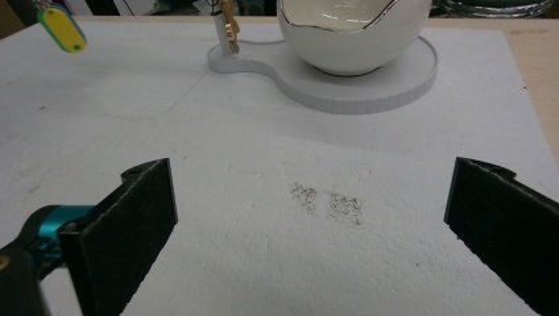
viewer distance to the spot at pixel (87, 142) - 27.2 cm
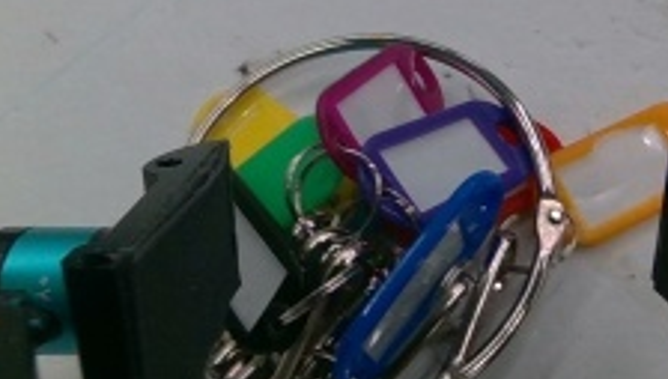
viewer distance to the spot at pixel (505, 308) - 13.0 cm
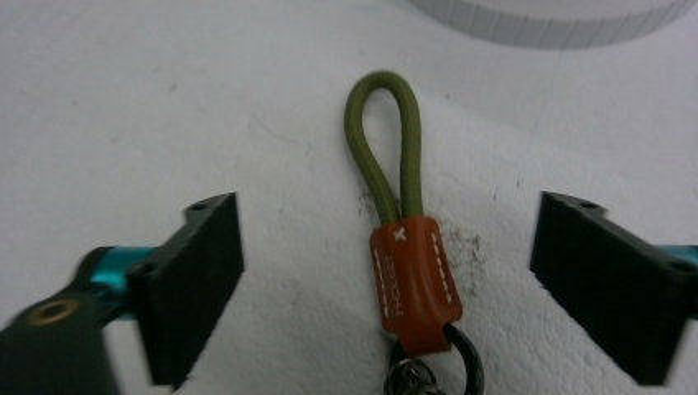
viewer distance to the spot at pixel (50, 48) - 17.3 cm
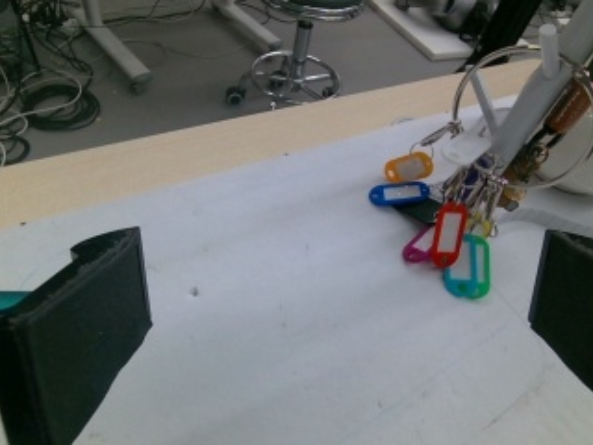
viewer distance to the spot at pixel (197, 214) - 29.1 cm
